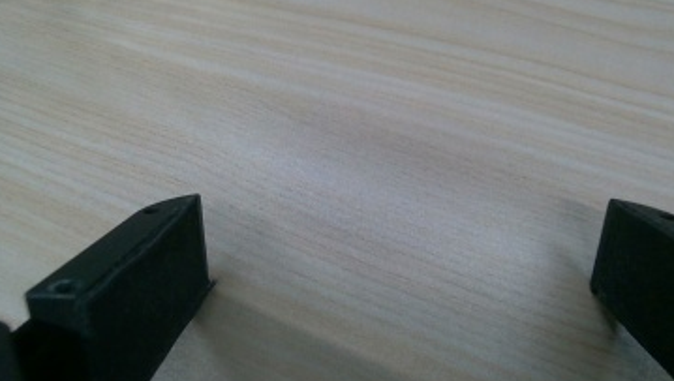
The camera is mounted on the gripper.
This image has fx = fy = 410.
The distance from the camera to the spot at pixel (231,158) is 11.3 centimeters.
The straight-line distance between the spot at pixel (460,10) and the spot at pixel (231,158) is 8.8 centimeters.
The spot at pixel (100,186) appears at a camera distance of 11.3 centimeters.
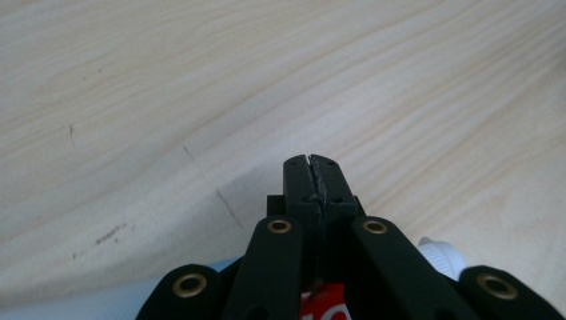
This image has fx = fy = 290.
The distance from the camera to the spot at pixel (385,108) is 15.1 centimeters.
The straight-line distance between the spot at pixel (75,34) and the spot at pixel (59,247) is 11.1 centimeters.
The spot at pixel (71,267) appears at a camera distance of 10.9 centimeters.
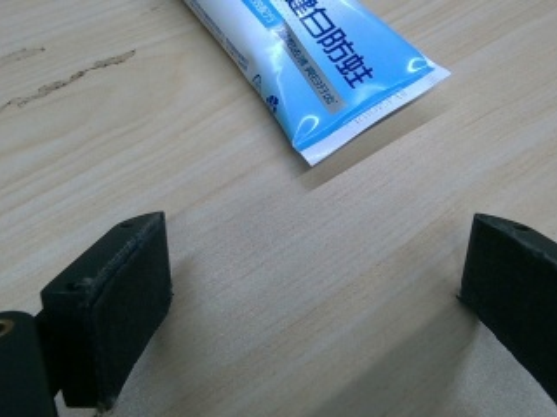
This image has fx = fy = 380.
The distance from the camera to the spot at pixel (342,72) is 12.4 centimeters.
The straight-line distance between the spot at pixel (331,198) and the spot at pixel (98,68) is 10.5 centimeters.
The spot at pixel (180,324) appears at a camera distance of 10.3 centimeters.
